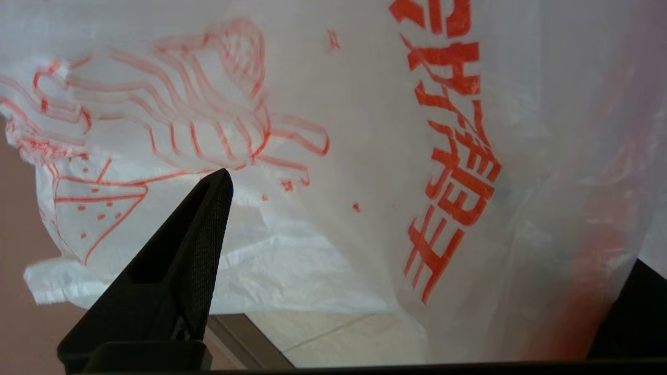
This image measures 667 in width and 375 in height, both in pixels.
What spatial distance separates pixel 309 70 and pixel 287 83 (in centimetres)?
1.8

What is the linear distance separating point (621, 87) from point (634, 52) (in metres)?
0.015

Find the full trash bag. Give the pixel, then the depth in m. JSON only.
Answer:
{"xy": [365, 130], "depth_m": 0.223}

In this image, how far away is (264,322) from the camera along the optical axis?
37.8 centimetres

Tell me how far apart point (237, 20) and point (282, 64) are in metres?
0.042

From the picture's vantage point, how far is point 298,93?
0.227m

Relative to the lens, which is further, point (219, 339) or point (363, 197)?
point (219, 339)

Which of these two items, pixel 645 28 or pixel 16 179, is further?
pixel 16 179

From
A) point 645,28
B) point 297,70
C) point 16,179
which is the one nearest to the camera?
point 645,28

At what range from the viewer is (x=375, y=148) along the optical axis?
22.5cm

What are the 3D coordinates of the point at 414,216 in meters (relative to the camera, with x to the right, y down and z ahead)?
(0.056, 0.018, 0.236)

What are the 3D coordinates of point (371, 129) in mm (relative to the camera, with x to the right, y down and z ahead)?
(25, -40, 221)

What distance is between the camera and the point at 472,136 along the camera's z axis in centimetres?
19.4

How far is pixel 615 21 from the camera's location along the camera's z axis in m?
0.153

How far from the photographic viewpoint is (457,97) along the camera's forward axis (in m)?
0.188

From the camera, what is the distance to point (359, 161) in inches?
9.19

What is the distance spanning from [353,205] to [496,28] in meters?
0.141

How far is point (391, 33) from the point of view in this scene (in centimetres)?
19.0
